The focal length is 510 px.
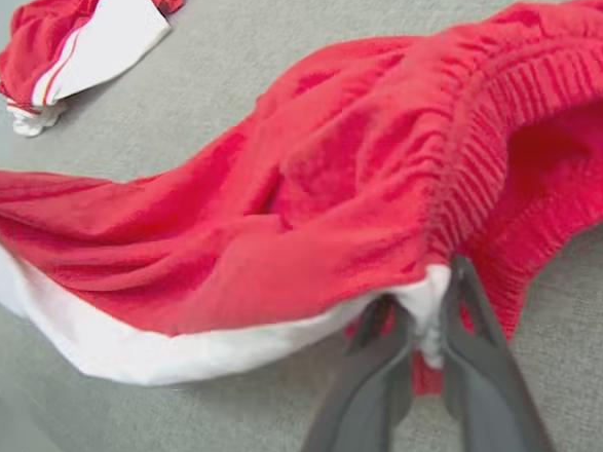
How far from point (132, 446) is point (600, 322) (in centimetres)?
22.9

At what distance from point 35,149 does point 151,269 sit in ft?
1.190

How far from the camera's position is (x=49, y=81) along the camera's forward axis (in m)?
0.493

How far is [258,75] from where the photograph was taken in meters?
0.354

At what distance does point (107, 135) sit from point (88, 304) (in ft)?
0.798

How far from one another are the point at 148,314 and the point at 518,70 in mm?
163

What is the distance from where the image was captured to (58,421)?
317 mm

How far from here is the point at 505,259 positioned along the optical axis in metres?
0.142

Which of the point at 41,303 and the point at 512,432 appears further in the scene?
the point at 41,303

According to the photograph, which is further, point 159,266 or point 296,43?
point 296,43

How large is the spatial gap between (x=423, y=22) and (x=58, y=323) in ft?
0.784

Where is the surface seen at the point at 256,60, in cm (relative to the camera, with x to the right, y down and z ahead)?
(-3.0, -11.6, 36.8)

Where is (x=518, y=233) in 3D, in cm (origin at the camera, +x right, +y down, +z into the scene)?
(6.4, 0.2, 14.2)

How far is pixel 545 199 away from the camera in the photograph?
0.462ft

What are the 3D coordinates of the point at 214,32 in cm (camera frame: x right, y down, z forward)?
(-7.0, -15.9, 44.0)

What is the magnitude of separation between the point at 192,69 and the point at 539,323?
0.339 meters

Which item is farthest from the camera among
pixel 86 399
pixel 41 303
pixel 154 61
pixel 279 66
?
pixel 154 61

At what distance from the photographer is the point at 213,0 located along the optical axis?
1.607ft

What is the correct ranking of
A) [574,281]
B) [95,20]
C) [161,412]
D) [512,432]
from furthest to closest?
[95,20] → [161,412] → [574,281] → [512,432]

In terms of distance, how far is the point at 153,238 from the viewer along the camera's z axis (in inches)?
9.34

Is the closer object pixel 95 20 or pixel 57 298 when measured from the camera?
pixel 57 298

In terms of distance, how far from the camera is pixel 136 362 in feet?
0.638

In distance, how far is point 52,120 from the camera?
0.521 metres
